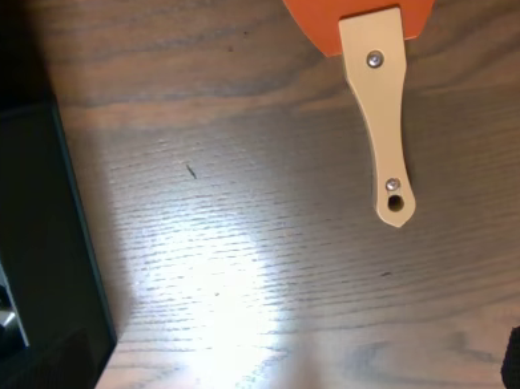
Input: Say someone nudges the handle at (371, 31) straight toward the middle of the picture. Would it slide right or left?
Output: left
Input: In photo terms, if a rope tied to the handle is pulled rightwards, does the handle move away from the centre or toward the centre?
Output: away from the centre
